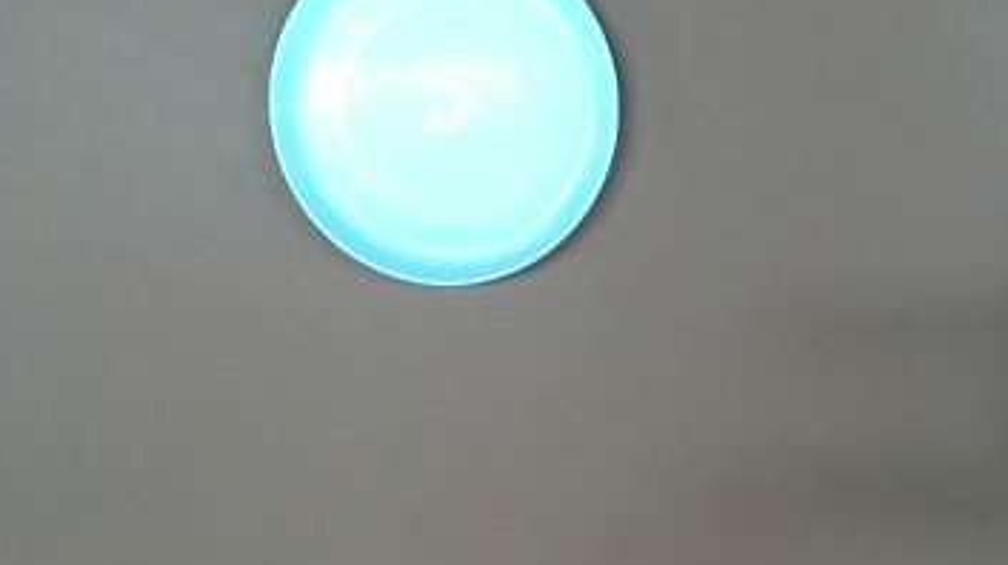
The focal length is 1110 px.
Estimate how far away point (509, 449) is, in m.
0.64
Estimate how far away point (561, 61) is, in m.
0.59
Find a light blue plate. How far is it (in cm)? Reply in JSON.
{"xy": [444, 84], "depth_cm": 59.0}
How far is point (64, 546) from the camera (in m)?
0.66
